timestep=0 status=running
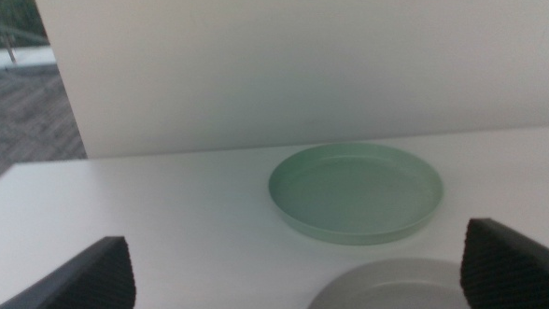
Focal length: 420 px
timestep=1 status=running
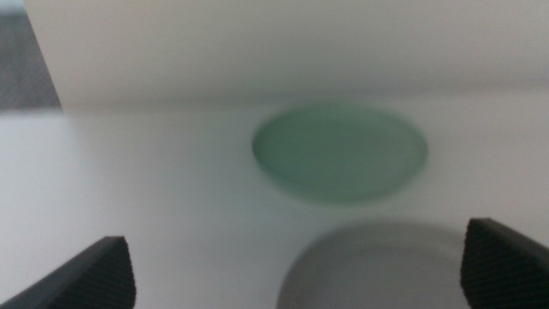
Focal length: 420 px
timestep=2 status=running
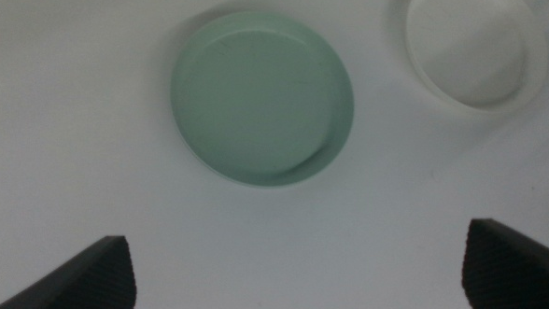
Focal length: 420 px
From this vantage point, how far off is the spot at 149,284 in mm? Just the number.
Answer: 368
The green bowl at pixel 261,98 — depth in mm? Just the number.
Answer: 444
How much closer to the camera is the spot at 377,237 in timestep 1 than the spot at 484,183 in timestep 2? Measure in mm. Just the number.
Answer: 113
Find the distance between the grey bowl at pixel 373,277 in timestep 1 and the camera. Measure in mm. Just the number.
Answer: 322
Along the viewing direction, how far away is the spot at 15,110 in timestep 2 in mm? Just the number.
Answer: 380
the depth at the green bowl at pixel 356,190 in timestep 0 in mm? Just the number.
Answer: 484
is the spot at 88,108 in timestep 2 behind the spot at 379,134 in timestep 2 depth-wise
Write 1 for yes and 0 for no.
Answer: 0
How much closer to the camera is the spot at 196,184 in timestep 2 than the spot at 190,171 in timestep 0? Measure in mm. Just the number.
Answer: 145
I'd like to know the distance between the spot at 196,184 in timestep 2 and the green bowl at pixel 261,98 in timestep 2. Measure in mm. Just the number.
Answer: 115
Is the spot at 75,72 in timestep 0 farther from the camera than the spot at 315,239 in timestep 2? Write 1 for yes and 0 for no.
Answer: 1
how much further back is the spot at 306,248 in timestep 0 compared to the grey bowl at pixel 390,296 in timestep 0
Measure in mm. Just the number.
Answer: 58
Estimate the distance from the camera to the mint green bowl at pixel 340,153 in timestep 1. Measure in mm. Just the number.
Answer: 454
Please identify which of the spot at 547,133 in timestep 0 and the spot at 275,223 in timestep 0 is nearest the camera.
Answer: spot at 275,223 in timestep 0
